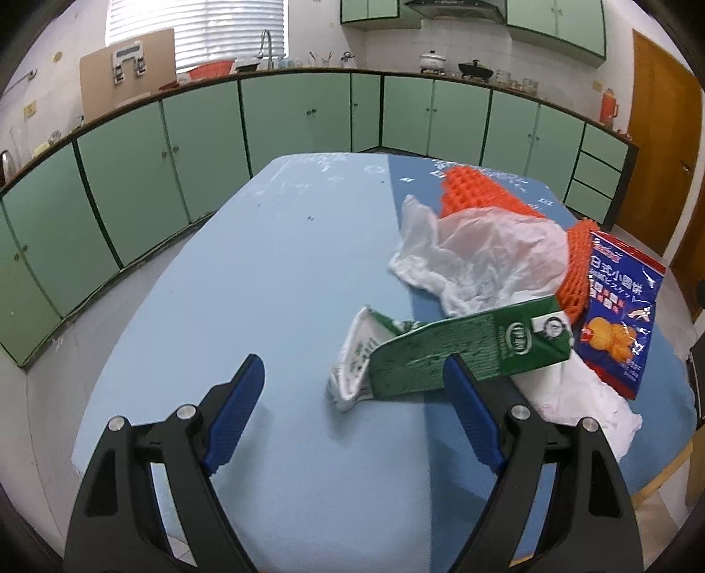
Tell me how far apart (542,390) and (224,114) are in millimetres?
1537

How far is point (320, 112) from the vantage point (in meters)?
1.53

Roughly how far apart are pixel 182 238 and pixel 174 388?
1.38 m

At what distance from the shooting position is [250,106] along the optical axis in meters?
1.14

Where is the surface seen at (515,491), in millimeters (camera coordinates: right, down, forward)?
(37, 46, 41)

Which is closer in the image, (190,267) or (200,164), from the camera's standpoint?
(190,267)

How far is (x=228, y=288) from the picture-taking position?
0.672ft

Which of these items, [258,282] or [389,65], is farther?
[389,65]

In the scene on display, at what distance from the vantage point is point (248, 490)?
9.8 centimetres

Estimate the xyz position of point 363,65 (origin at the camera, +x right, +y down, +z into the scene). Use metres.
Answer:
(0.092, -2.431, 2.197)

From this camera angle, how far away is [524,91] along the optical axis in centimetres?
130.4

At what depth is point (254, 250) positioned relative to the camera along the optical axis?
0.24m

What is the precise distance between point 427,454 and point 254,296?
6.31 inches

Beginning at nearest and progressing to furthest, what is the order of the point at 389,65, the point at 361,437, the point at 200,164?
the point at 361,437, the point at 200,164, the point at 389,65

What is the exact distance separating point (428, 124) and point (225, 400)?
93.31 inches

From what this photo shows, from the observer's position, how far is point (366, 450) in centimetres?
11.7

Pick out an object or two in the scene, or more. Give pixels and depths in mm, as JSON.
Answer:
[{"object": "flattened green carton", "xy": [467, 348], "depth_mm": 124}, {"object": "table", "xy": [265, 273], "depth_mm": 217}]

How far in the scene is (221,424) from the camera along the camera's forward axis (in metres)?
0.07
